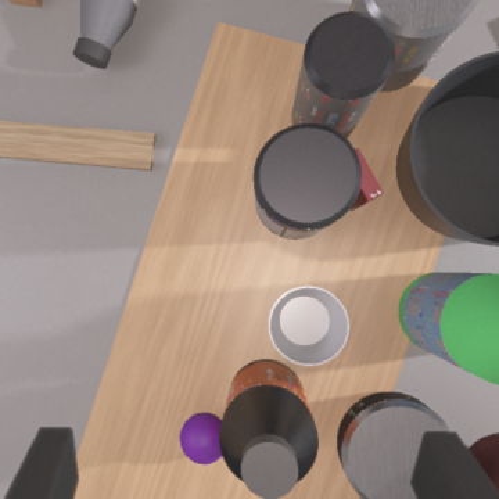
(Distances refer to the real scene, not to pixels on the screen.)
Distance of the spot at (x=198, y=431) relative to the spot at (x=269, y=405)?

around 11.0 centimetres

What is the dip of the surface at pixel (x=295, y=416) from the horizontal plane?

around 61°

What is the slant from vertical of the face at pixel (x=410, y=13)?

around 90°

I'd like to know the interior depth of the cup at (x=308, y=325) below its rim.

around 3.7 centimetres

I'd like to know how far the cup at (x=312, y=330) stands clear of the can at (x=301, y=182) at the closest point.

around 3.7 centimetres

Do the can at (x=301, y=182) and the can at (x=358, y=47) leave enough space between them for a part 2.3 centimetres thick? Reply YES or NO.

NO

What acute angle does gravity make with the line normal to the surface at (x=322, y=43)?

around 1°

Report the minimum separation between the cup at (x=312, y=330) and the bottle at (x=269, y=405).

around 1.0 centimetres

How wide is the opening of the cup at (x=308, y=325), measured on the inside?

around 5.7 centimetres

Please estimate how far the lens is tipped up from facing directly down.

around 2°

